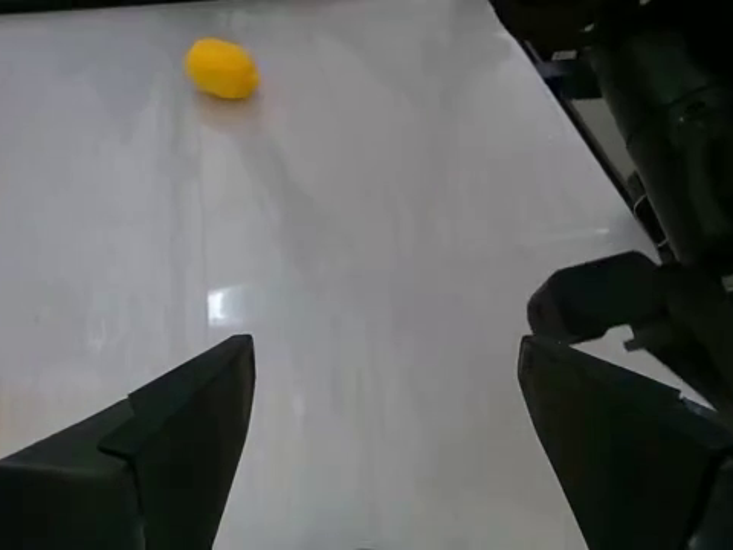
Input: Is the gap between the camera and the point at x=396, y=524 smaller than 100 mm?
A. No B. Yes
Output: A
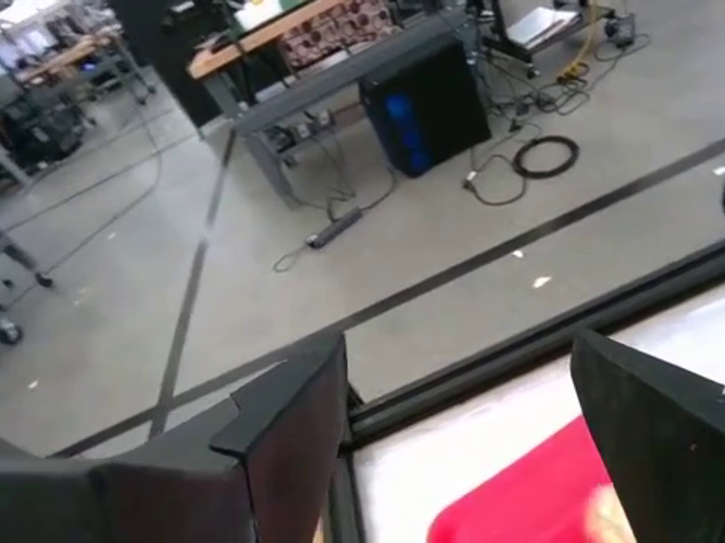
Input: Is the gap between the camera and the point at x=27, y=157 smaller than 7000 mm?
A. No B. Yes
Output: B
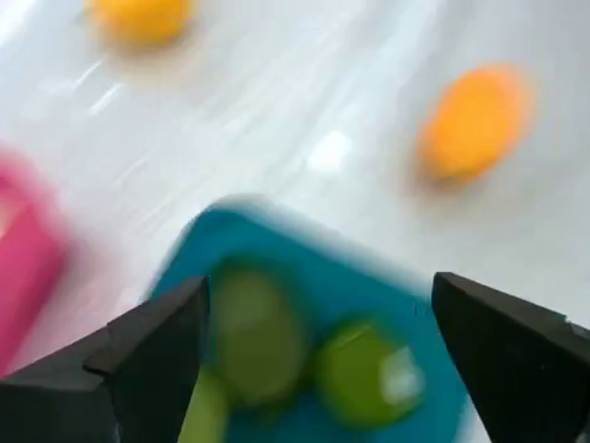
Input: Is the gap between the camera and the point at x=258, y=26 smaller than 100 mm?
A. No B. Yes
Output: A
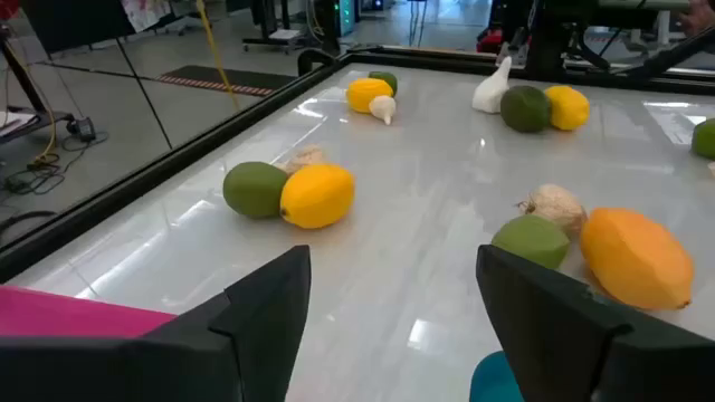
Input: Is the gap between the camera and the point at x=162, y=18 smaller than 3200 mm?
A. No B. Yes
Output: A
